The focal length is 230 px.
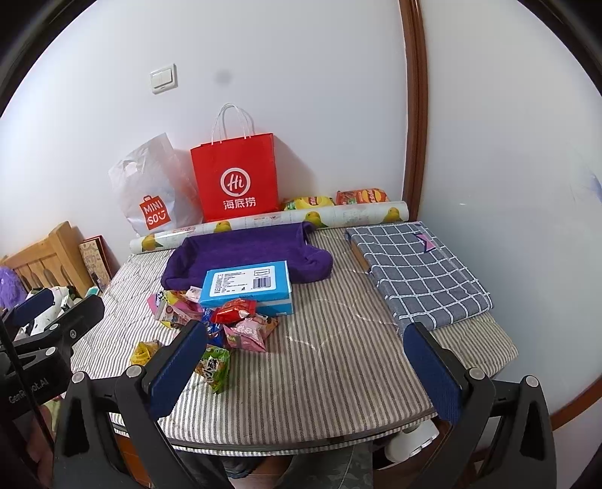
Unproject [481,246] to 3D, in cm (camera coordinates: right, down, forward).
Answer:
(46.2, -2.5, 48.6)

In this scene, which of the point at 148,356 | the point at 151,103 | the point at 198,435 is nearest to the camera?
the point at 198,435

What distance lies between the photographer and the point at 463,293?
374 millimetres

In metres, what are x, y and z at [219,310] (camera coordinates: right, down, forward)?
(-0.136, 0.085, 0.339)

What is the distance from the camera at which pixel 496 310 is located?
42.4cm

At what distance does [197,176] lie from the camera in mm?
572

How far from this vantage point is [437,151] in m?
0.596

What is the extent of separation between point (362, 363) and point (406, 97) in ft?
2.598

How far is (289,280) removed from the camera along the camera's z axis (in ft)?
1.275

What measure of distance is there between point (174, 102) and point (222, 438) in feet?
2.690

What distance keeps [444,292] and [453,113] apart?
501 mm

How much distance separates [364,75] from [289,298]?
690mm

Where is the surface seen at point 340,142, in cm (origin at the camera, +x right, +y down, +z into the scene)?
(11.2, -36.5, 68.0)

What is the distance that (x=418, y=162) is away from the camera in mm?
689

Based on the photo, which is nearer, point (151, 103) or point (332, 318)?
point (332, 318)

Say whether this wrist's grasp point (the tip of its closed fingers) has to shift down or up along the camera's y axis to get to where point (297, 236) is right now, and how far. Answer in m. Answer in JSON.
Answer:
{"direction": "up", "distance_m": 0.084}

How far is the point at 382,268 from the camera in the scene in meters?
0.437

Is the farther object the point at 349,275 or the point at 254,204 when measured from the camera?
the point at 254,204

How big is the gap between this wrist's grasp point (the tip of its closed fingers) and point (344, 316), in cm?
27.6

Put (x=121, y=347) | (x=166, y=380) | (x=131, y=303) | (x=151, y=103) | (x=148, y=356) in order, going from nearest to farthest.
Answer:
(x=166, y=380) → (x=148, y=356) → (x=121, y=347) → (x=131, y=303) → (x=151, y=103)

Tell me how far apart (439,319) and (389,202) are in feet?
1.414

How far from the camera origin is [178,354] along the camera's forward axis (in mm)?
79

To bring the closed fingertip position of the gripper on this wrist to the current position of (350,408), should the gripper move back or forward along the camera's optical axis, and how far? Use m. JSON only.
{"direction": "forward", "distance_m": 0.121}

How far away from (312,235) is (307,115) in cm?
37.3

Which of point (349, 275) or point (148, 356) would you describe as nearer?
point (148, 356)

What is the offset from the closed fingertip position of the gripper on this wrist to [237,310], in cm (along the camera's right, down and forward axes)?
(-10.0, 4.2, 18.9)

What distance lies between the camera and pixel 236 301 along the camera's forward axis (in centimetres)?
34.0
